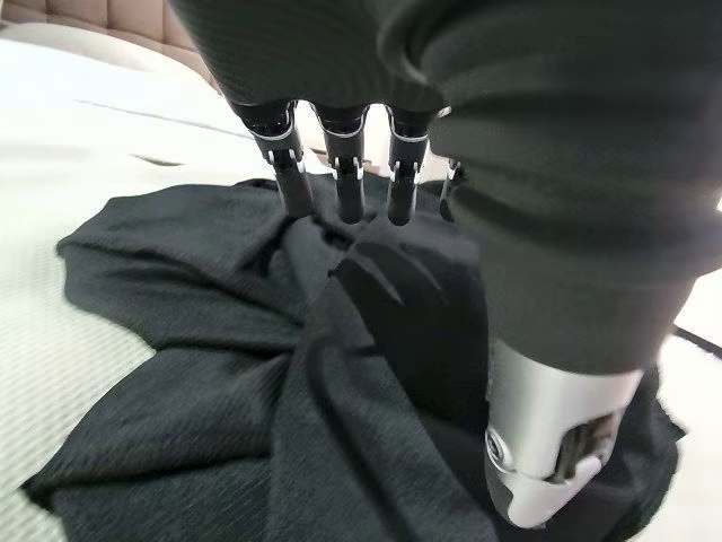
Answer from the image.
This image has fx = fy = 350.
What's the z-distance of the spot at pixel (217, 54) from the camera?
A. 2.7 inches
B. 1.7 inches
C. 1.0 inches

A

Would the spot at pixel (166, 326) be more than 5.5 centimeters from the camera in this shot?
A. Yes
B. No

A

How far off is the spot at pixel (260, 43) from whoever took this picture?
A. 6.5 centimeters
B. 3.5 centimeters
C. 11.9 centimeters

A

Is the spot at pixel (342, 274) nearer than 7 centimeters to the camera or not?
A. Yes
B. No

B

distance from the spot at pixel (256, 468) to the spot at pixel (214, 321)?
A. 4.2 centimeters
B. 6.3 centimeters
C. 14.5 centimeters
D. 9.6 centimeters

B

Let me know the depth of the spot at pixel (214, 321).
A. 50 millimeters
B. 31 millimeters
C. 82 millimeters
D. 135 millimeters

D

